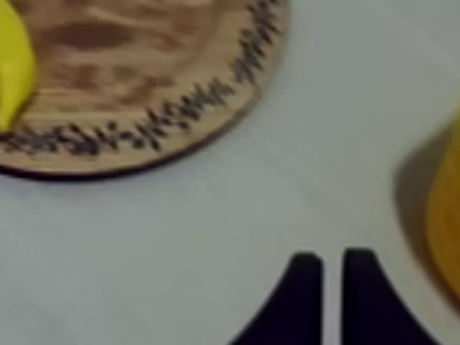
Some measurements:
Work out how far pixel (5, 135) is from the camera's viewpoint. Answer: about 34.6 cm
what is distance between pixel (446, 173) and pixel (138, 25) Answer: about 21.7 cm
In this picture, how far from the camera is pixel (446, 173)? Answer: about 34.1 cm
